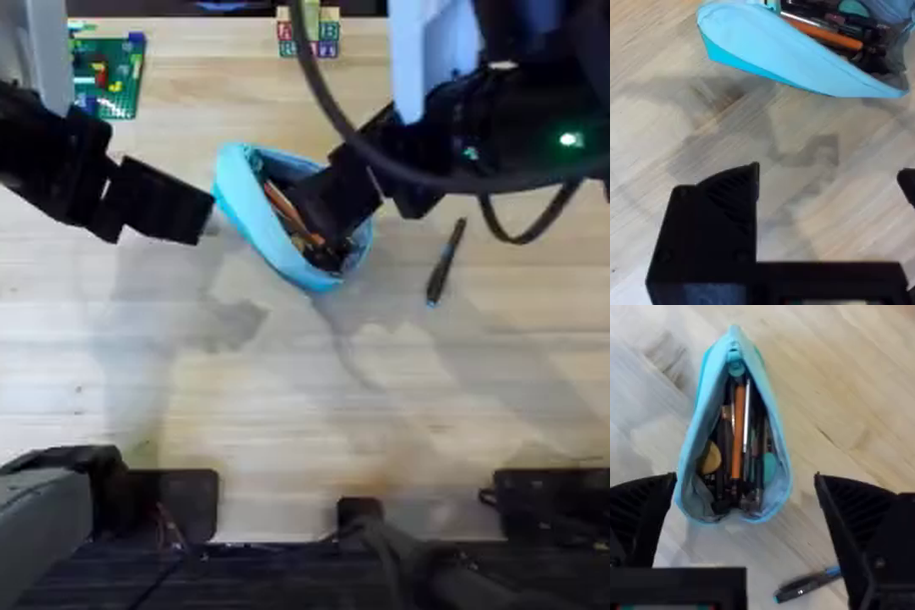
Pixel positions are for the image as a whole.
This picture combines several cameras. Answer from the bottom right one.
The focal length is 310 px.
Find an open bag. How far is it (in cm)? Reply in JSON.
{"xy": [689, 462], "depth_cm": 30.8}
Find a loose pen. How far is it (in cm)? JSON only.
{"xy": [807, 583], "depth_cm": 36.4}
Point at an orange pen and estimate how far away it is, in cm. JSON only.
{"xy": [739, 432], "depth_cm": 35.7}
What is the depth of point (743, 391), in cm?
36.2
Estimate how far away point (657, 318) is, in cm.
42.3
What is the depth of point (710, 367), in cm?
34.1
